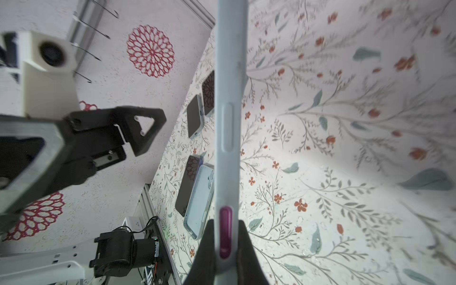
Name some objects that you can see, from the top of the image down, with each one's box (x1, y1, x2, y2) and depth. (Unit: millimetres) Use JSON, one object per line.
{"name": "black smartphone", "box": [202, 71, 215, 116], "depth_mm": 514}
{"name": "black smartphone", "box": [186, 95, 204, 139], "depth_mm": 509}
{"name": "black smartphone", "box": [175, 156, 202, 217], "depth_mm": 444}
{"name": "light blue plastic tray", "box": [184, 165, 214, 240], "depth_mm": 391}

